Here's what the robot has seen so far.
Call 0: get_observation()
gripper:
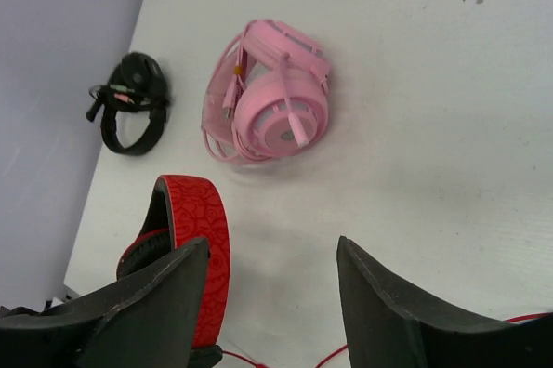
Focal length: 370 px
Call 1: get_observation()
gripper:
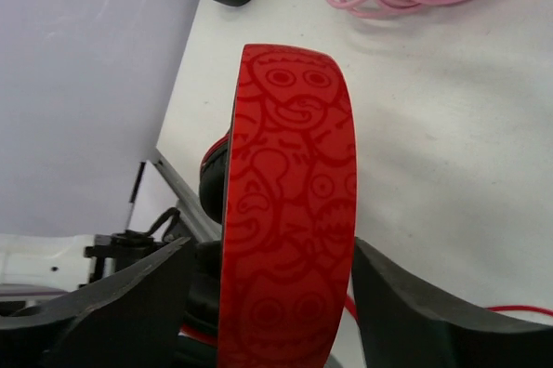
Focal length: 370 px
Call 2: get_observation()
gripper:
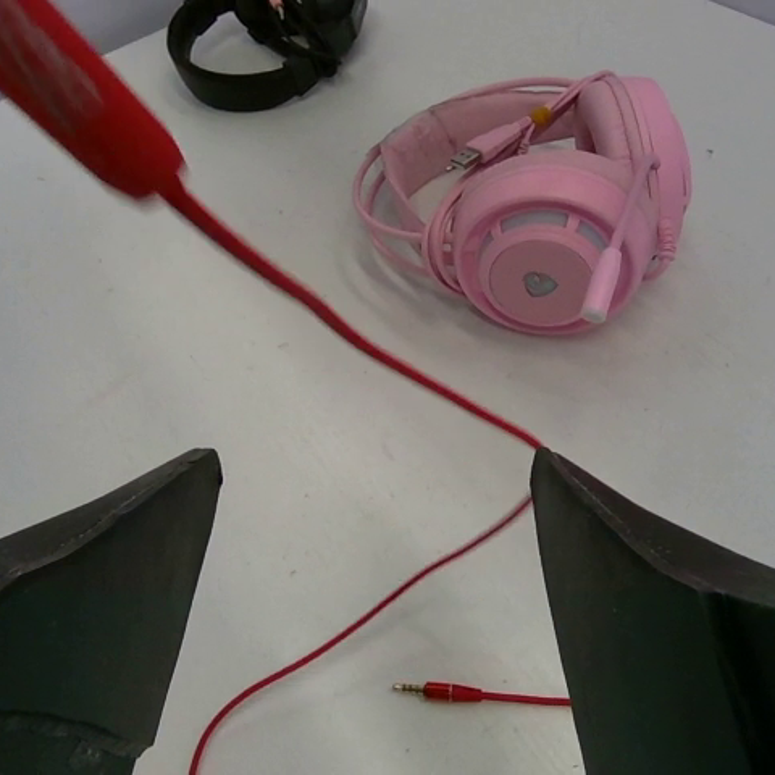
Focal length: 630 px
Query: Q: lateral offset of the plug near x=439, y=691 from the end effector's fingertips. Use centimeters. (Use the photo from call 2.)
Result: It's 2.4 cm right.
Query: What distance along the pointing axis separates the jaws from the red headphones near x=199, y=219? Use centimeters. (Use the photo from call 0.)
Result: Around 6.6 cm forward.
